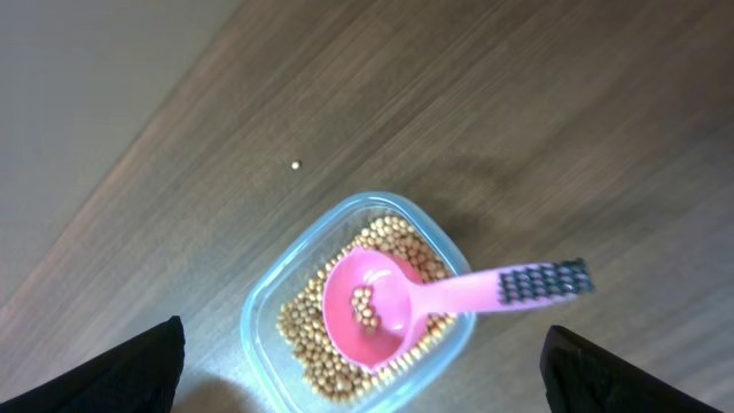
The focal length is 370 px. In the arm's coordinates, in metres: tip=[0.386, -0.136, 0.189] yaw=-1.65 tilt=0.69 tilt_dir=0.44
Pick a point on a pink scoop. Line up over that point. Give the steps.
Pink scoop: at (473, 293)
Going straight down, the gripper lands at: (446, 302)
Error right in the image ≈ 0.015 m
Error up in the image ≈ 0.006 m
Image right, in the arm's axes = (cos(yaw), sin(yaw)) = (cos(-1.65), sin(-1.65)) = (-0.079, -0.997)
Image up, in the arm's axes = (-sin(yaw), cos(yaw)) = (0.997, -0.079)
Move = error right × image right + error up × image up = 0.015 × (-0.079, -0.997) + 0.006 × (0.997, -0.079) = (0.005, -0.015) m
Target = tip + move = (0.386, -0.136) + (0.005, -0.015) = (0.391, -0.151) m
Distance to move = √(0.005² + (-0.015)²) = 0.016 m
Lined up before the move (within 0.02 m)? 0.016 < 0.02, so yes
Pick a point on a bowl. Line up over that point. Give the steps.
Bowl: at (329, 234)
Going straight down, the gripper lands at: (446, 302)
Error right in the image ≈ -0.081 m
Error up in the image ≈ 0.041 m
Image right, in the arm's axes = (cos(yaw), sin(yaw)) = (cos(-1.65), sin(-1.65)) = (-0.079, -0.997)
Image up, in the arm's axes = (-sin(yaw), cos(yaw)) = (0.997, -0.079)
Move = error right × image right + error up × image up = -0.081 × (-0.079, -0.997) + 0.041 × (0.997, -0.079) = (0.047, 0.078) m
Target = tip + move = (0.386, -0.136) + (0.047, 0.078) = (0.433, -0.058) m
Distance to move = √(0.047² + 0.078²) = 0.091 m
Lined up before the move (within 0.02 m)? 0.091 ≥ 0.02, so no
